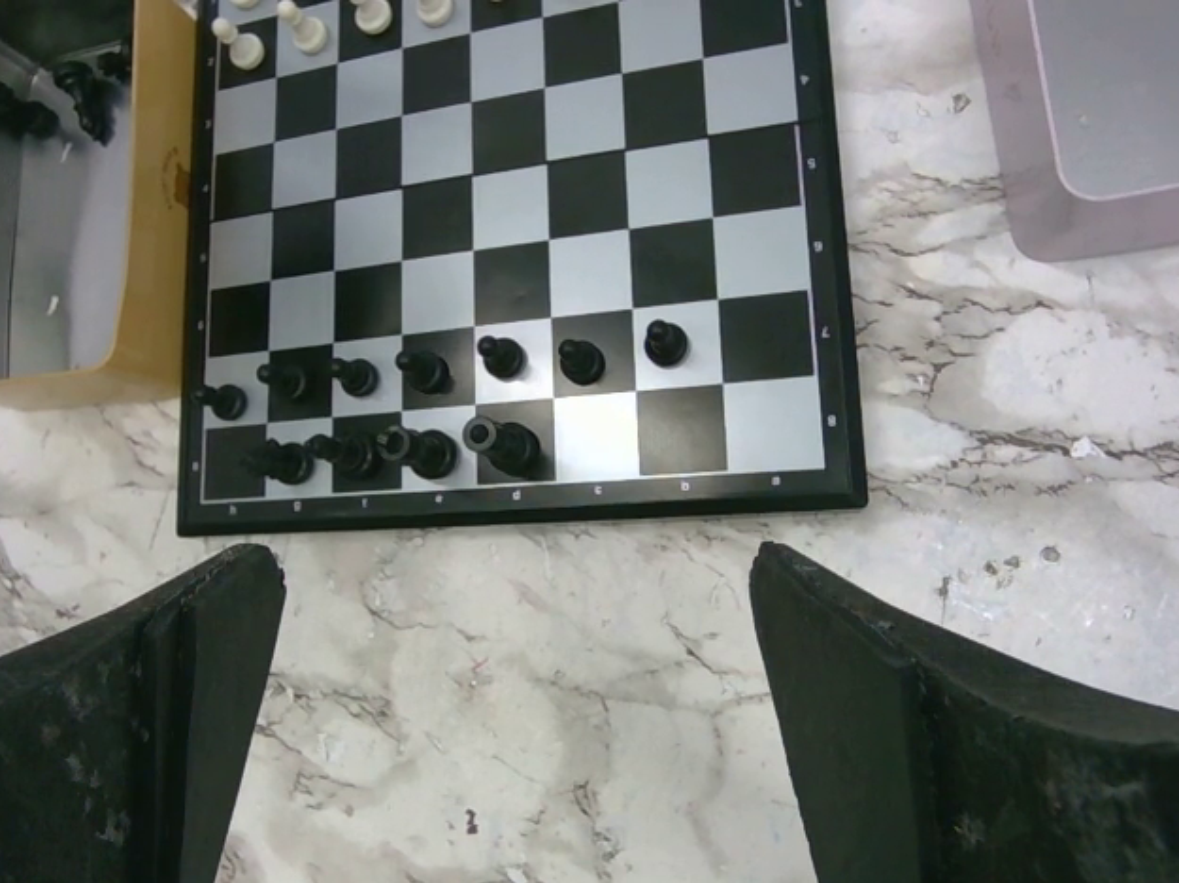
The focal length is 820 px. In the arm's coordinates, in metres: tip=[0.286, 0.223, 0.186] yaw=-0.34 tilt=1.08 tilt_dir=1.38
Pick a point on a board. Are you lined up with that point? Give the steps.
Board: at (538, 174)
Spot straight below the gripper: (654, 588)
Offset right in the picture ≈ -0.037 m
Offset up in the picture ≈ 0.163 m
Picture right, in the arm's axes = (cos(yaw), sin(yaw)) = (cos(-0.34), sin(-0.34)) = (0.943, -0.333)
Picture up, in the arm's axes = (-sin(yaw), cos(yaw)) = (0.333, 0.943)
Move = offset right × picture right + offset up × picture up = -0.037 × (0.943, -0.333) + 0.163 × (0.333, 0.943) = (0.019, 0.166) m
Target = tip + move = (0.286, 0.223) + (0.019, 0.166) = (0.305, 0.389) m
Length of the move = √(0.019² + 0.166²) = 0.167 m
Lined up (within 0.02 m)? 0.167 ≥ 0.02, so no
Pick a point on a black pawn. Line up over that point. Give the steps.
Black pawn: at (666, 344)
Spot straight below the gripper: (654, 588)
Offset right in the picture ≈ 0.012 m
Offset up in the picture ≈ 0.086 m
Picture right, in the arm's axes = (cos(yaw), sin(yaw)) = (cos(-0.34), sin(-0.34)) = (0.943, -0.333)
Picture up, in the arm's axes = (-sin(yaw), cos(yaw)) = (0.333, 0.943)
Move = offset right × picture right + offset up × picture up = 0.012 × (0.943, -0.333) + 0.086 × (0.333, 0.943) = (0.040, 0.077) m
Target = tip + move = (0.286, 0.223) + (0.040, 0.077) = (0.326, 0.300) m
Length of the move = √(0.040² + 0.077²) = 0.087 m
Lined up before the move (within 0.02 m)? 0.087 ≥ 0.02, so no
